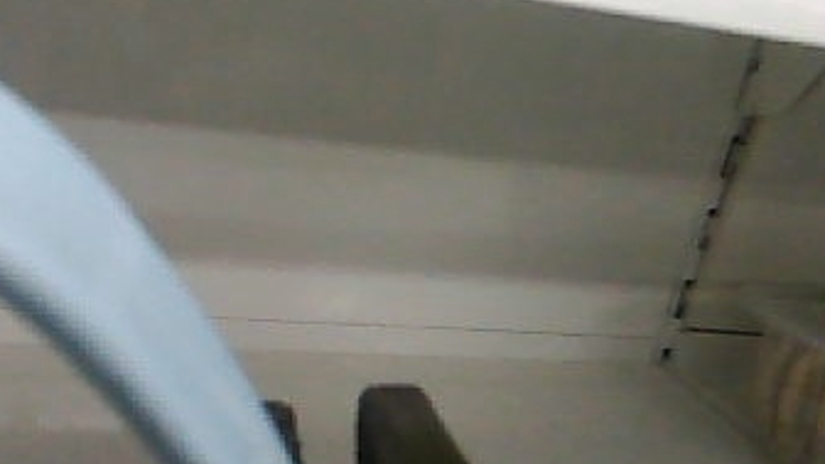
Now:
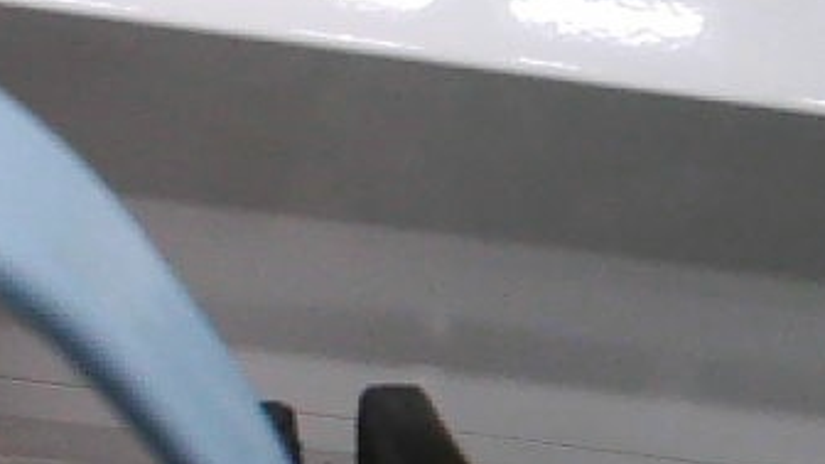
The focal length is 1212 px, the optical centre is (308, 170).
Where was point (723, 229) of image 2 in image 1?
[287, 96]
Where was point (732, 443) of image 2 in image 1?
[297, 297]
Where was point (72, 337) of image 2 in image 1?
on the gripper
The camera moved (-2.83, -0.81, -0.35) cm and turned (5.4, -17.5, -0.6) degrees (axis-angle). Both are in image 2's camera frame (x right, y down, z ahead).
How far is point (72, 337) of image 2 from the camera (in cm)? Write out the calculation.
Match in image 1: it moves with the camera, so can't triangulate
Estimated depth ≈ 7.8 cm
